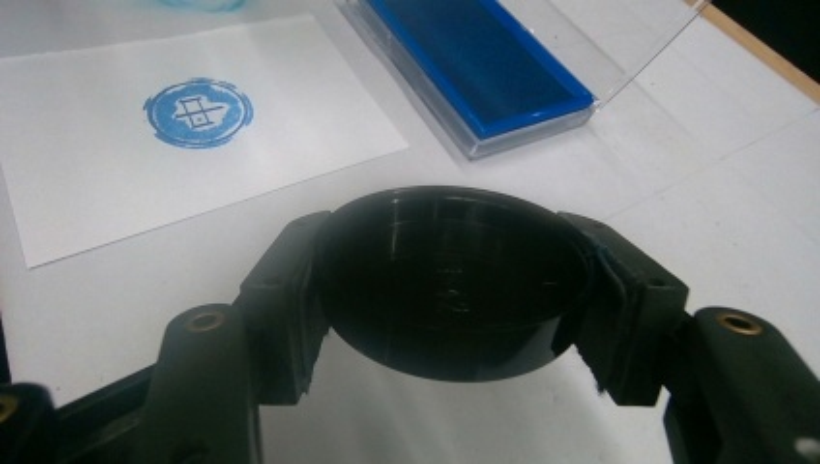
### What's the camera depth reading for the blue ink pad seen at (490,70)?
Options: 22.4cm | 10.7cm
22.4cm

